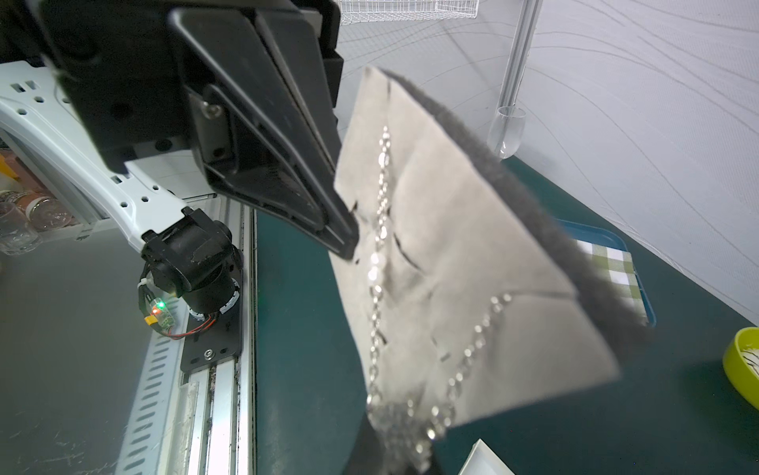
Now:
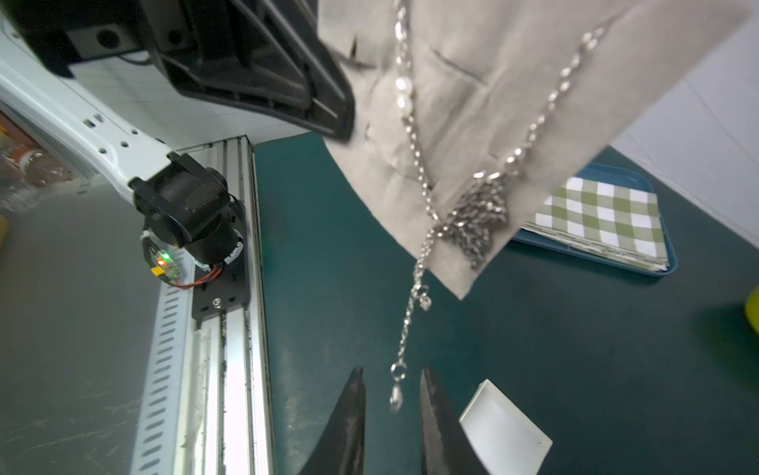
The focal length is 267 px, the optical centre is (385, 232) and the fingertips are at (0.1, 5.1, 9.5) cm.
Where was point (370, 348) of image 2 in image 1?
[362, 406]
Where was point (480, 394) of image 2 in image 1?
[474, 455]
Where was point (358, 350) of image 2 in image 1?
[349, 408]
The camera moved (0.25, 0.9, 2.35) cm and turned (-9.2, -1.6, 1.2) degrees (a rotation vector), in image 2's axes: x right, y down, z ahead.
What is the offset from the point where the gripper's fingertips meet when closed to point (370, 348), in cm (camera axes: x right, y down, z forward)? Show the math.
Same point in image 1: (362, 406)
Lens distortion: small
Corrected for the turn = (362, 406) rotated by (9.2, 1.6, -1.2) degrees = (374, 350)
Disparity in x = 374 - 370 = 4 px, too small to triangulate
Depth: about 33.4 cm
Right of the camera: about -1.9 cm
Down from the camera: about 13.6 cm
Offset = (right, down, depth) - fingertips = (-1.9, 13.6, 33.4) - (0.1, 5.1, 9.5) = (-2.0, 8.5, 23.9) cm
Is that point where the fingertips would close? no
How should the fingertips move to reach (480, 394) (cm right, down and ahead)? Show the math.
Same point in image 1: (474, 455)
Lens distortion: small
Corrected for the turn = (474, 455) rotated by (9.2, 1.6, -1.2) degrees = (476, 390)
Disparity in x = 476 - 480 = -4 px, too small to triangulate
Depth: about 30.0 cm
Right of the camera: about 10.7 cm
Down from the camera: about 16.9 cm
Offset = (right, down, depth) - fingertips = (10.7, 16.9, 30.0) - (0.1, 5.1, 9.5) = (10.6, 11.8, 20.5) cm
Is that point where the fingertips would close? no
